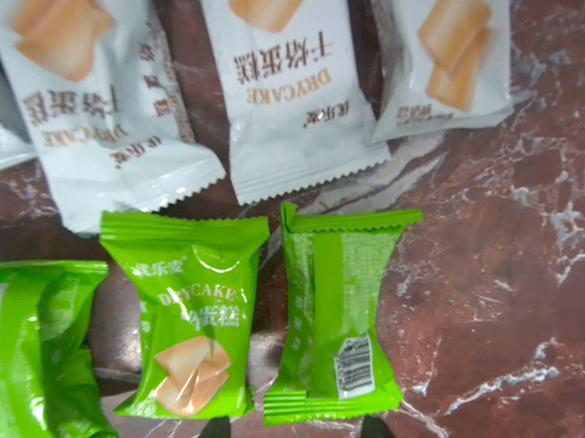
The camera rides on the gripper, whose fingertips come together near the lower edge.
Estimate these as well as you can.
### Lateral offset, tool tip to the green cookie packet at column 335, row 379, in cm?
Maybe 1.4 centimetres to the right.

### what depth is the green cookie packet at column 335, row 379 at
Use cm.
I'd estimate 11.7 centimetres.

